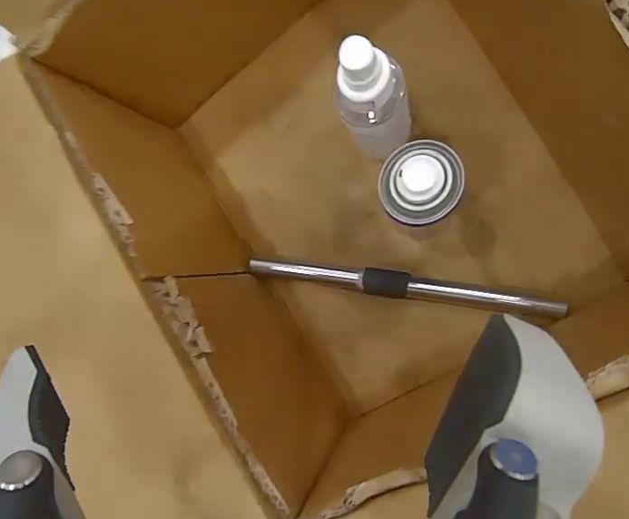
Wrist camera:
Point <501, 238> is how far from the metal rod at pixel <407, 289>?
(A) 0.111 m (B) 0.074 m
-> (B) 0.074 m
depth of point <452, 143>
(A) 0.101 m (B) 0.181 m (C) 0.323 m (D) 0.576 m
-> (C) 0.323 m
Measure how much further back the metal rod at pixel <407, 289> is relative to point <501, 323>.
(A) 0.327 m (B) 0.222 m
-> (B) 0.222 m
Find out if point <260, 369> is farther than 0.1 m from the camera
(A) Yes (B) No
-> (A) Yes
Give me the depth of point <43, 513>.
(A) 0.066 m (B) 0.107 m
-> (A) 0.066 m
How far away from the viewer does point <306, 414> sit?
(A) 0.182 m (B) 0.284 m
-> (B) 0.284 m
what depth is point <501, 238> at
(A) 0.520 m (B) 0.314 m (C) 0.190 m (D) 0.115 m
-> (B) 0.314 m
